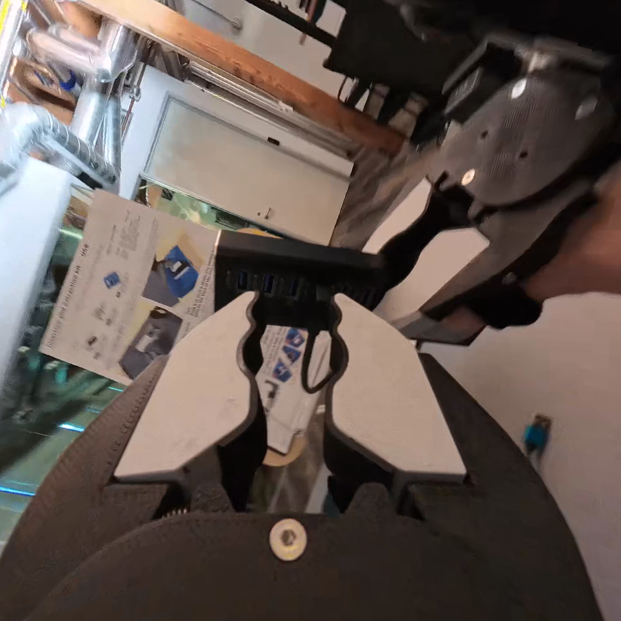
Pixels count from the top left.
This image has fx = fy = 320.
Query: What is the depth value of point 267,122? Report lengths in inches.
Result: The depth is 155 inches.
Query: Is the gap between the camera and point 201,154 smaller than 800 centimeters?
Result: Yes
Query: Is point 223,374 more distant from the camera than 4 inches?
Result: No
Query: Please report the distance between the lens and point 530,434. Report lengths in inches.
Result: It's about 12 inches away.
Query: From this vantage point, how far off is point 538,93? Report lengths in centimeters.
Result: 14 centimeters from the camera.
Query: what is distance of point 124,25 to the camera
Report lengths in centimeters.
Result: Approximately 246 centimeters.
